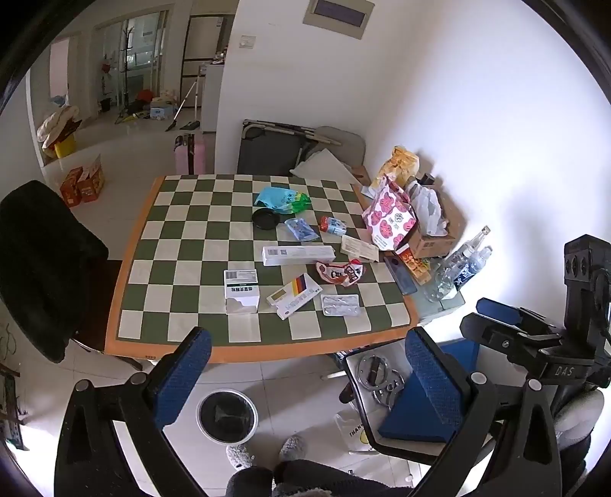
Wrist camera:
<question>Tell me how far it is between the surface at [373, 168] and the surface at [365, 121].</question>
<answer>My estimate is 0.38m.</answer>
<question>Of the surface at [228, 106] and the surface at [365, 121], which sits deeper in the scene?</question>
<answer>The surface at [365, 121] is the more distant one.</answer>
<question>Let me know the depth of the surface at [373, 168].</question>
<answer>Somewhere near 1.36m.</answer>
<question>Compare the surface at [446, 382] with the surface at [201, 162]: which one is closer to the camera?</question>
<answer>The surface at [446, 382] is nearer the lens.</answer>
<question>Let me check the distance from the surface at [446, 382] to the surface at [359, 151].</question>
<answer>The distance is about 1.59m.</answer>
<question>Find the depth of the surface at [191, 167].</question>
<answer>1.47m from the camera.</answer>
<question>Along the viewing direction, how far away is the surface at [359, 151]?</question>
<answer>It's about 1.43m away.</answer>
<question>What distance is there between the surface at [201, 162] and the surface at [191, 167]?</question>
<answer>roughly 0.09m</answer>
